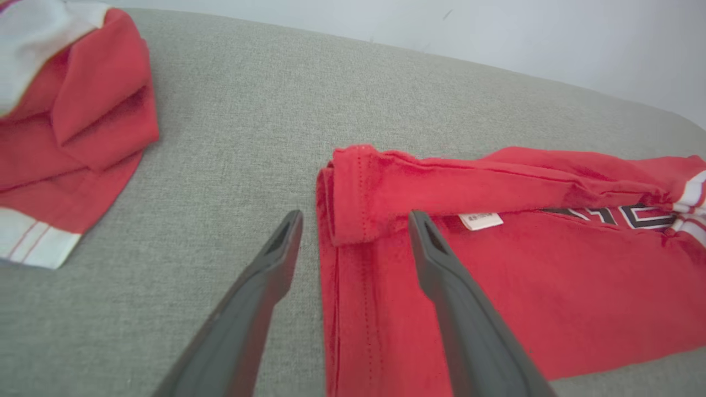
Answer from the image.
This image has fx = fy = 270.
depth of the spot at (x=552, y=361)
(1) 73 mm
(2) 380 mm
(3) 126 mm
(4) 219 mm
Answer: 3
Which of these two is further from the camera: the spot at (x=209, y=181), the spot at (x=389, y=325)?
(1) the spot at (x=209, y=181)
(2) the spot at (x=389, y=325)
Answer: 1
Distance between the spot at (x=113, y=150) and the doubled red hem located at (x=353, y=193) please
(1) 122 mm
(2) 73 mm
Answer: 1
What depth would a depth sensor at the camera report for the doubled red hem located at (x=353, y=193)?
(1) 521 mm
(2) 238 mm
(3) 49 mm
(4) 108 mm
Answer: 4
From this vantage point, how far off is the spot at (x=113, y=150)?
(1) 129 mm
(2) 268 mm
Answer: 1
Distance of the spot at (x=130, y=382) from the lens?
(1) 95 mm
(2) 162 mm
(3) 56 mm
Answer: 1
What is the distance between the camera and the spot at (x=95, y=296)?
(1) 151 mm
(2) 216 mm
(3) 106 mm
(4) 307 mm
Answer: 3
